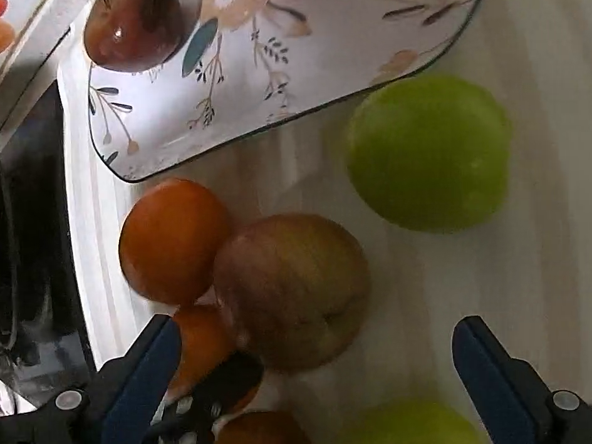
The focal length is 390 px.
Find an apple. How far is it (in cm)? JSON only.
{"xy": [292, 280], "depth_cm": 13.6}
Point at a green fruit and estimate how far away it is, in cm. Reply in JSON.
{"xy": [428, 144], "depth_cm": 11.3}
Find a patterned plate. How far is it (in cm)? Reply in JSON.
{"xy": [260, 62], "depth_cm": 19.3}
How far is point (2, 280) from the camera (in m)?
0.284
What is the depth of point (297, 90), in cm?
17.3
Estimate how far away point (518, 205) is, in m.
0.142
